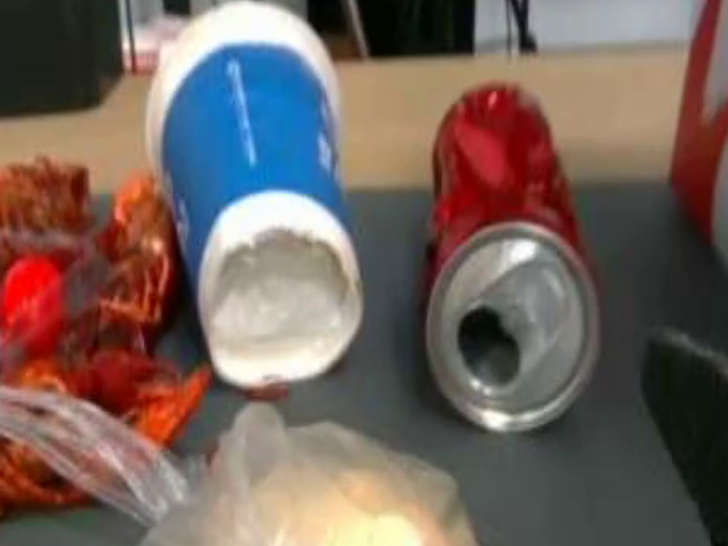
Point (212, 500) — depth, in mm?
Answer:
164 mm.
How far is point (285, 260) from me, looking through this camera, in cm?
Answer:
27.2 cm.
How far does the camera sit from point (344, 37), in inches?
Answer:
104.9 in.
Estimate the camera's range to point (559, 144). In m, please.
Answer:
0.483 m.
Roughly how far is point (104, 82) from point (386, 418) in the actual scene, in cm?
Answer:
42.6 cm.
